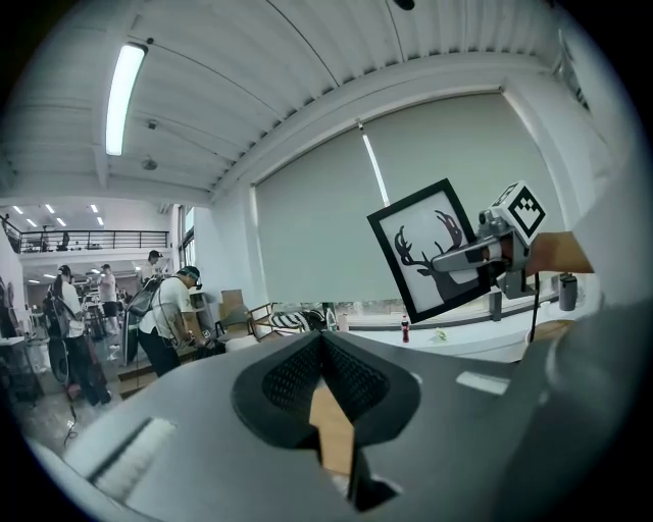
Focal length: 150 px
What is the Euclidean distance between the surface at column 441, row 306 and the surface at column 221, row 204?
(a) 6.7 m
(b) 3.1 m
b
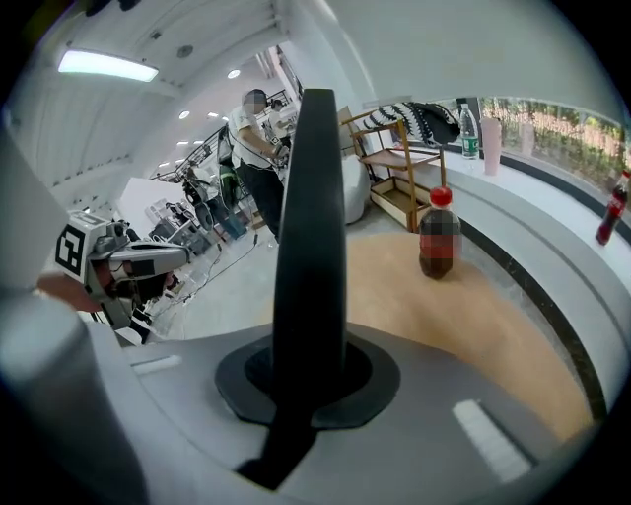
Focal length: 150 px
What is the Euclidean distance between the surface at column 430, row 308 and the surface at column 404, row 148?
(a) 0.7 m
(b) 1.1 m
a
